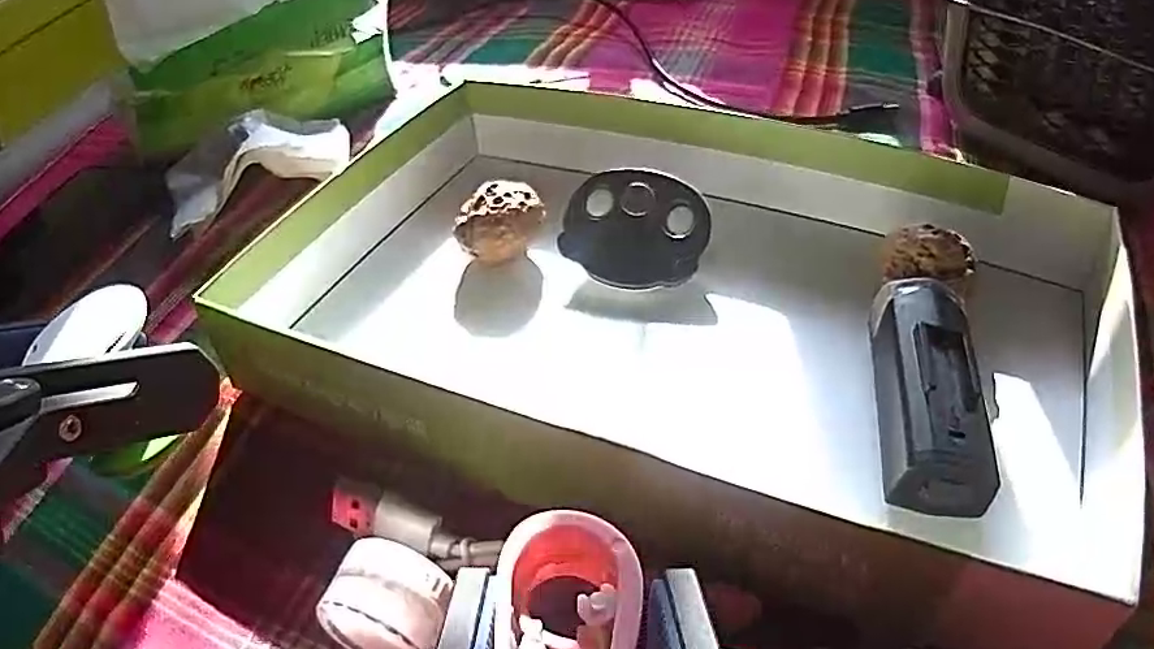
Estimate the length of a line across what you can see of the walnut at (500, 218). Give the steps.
Actual size ≈ 2.9 cm
Edge pixels: (472, 256), (526, 184)
Size in pixels = √((526 - 472)² + (256 - 184)²) = 90 px
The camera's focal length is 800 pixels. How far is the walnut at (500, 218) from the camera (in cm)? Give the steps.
Depth = focal length · actual size / size in pixels = 800 · 2.9 / 90 = 25.8 cm
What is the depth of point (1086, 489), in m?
0.174
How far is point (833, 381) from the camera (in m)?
0.212
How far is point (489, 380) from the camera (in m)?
0.225
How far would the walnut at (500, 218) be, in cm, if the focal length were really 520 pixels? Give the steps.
Depth = focal length · actual size / size in pixels = 520 · 2.9 / 90 = 16.8 cm
